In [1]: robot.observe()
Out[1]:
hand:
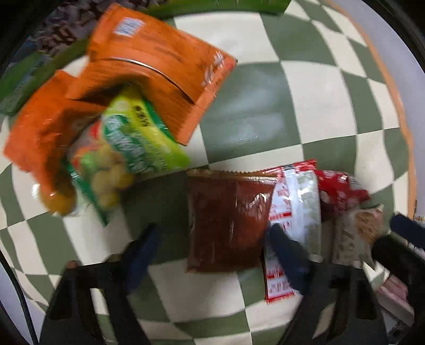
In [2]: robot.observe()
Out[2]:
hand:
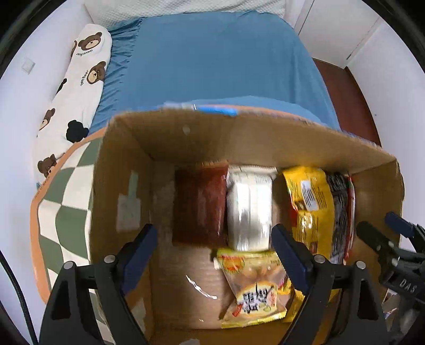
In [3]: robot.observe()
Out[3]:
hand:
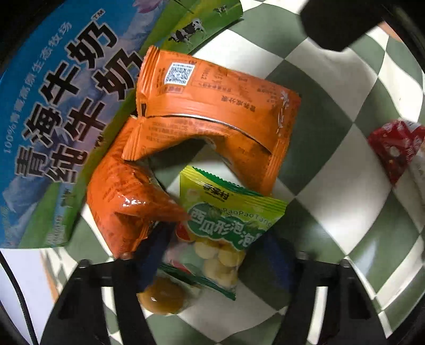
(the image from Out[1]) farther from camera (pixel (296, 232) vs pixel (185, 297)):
Pixel (185, 297)
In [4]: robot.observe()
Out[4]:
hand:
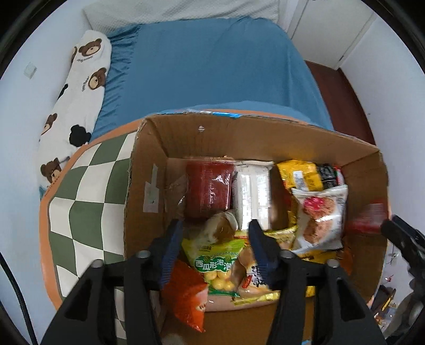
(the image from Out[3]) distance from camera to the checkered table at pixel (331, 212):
96 mm
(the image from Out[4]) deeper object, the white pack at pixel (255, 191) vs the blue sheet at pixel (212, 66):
The blue sheet
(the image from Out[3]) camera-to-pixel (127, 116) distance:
115 mm
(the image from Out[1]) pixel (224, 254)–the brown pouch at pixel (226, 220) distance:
28 mm
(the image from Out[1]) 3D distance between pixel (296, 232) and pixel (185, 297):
124 mm
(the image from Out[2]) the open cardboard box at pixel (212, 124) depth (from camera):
103 mm
